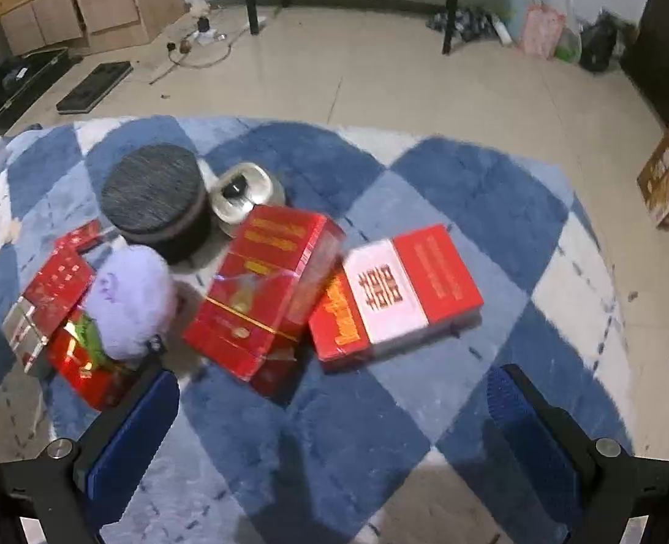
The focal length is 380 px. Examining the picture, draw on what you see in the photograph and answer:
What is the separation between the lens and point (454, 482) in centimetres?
17.4

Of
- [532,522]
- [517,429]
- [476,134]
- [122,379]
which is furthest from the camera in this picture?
[476,134]

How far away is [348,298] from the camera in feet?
0.656

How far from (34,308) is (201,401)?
15.2 centimetres

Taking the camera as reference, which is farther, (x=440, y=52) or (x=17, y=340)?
(x=440, y=52)

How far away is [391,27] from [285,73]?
59.9 cm

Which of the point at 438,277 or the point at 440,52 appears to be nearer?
the point at 438,277

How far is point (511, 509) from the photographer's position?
0.531 ft

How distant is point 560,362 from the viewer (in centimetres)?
20.1

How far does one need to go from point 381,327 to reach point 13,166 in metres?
0.485

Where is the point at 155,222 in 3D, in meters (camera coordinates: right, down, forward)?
(-0.111, -0.031, 0.218)

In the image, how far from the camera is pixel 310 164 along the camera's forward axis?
11.22 inches

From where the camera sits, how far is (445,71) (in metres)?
1.244

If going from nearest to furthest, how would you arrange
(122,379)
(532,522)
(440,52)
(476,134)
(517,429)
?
(517,429), (532,522), (122,379), (476,134), (440,52)

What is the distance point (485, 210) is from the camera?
258 mm

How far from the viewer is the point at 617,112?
3.751 ft

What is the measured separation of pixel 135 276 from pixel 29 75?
1932 millimetres

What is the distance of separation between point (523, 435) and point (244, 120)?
32.9 cm

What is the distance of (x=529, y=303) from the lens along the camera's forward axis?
0.221 meters

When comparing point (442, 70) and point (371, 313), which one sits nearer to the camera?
point (371, 313)

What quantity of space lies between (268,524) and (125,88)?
63.38 inches

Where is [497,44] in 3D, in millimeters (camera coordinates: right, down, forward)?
(741, -1006, 1368)

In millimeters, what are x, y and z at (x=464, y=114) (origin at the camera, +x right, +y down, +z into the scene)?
(427, -509, 1115)
